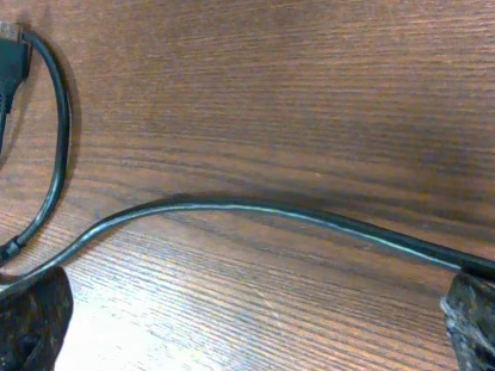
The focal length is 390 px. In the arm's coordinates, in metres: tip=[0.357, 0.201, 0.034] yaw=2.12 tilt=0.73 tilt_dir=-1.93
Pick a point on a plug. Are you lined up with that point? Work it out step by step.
Plug: pixel (4, 62)
Going straight down, the gripper lands at: (323, 269)
Offset right in the picture ≈ -0.188 m
Offset up in the picture ≈ 0.102 m
Picture right, in the arm's axes = (cos(yaw), sin(yaw)) = (cos(2.12), sin(2.12)) = (-0.522, 0.853)
Picture up, in the arm's axes = (-sin(yaw), cos(yaw)) = (-0.853, -0.522)
Move = offset right × picture right + offset up × picture up = -0.188 × (-0.522, 0.853) + 0.102 × (-0.853, -0.522) = (0.011, -0.214) m
New position = tip + move = (0.357, 0.201) + (0.011, -0.214) = (0.368, -0.013) m
Length of the move = √(0.011² + (-0.214)²) = 0.214 m
Lined up (within 0.02 m)? 0.214 ≥ 0.02, so no
